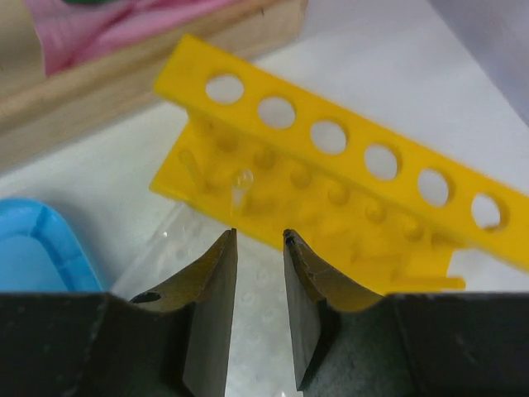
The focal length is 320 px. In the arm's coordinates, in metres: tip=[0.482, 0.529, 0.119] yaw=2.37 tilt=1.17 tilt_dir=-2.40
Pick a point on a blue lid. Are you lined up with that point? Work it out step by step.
Blue lid: at (43, 258)
Going straight down, the gripper lands at: (245, 257)
Offset right in the image ≈ -0.141 m
Offset up in the image ≈ -0.002 m
Image right, in the arm's axes = (cos(yaw), sin(yaw)) = (cos(2.37), sin(2.37)) = (-0.717, 0.697)
Image up, in the arm's axes = (-sin(yaw), cos(yaw)) = (-0.697, -0.717)
Move = offset right × image right + offset up × image up = -0.141 × (-0.717, 0.697) + (-0.002) × (-0.697, -0.717) = (0.102, -0.097) m
Goal = tip + move = (0.482, 0.529) + (0.102, -0.097) = (0.584, 0.432) m
Distance to move = √(0.102² + (-0.097)²) = 0.141 m
Lined up (within 0.02 m)? 0.141 ≥ 0.02, so no
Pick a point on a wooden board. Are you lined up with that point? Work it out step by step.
Wooden board: at (50, 113)
Going straight down, the gripper lands at: (245, 257)
Offset right in the image ≈ -0.137 m
Offset up in the image ≈ 0.092 m
Image right, in the arm's axes = (cos(yaw), sin(yaw)) = (cos(2.37), sin(2.37)) = (-0.717, 0.697)
Image up, in the arm's axes = (-sin(yaw), cos(yaw)) = (-0.697, -0.717)
Move = offset right × image right + offset up × image up = -0.137 × (-0.717, 0.697) + 0.092 × (-0.697, -0.717) = (0.034, -0.161) m
Goal = tip + move = (0.482, 0.529) + (0.034, -0.161) = (0.516, 0.368) m
Distance to move = √(0.034² + (-0.161)²) = 0.165 m
Lined up (within 0.02 m)? 0.165 ≥ 0.02, so no
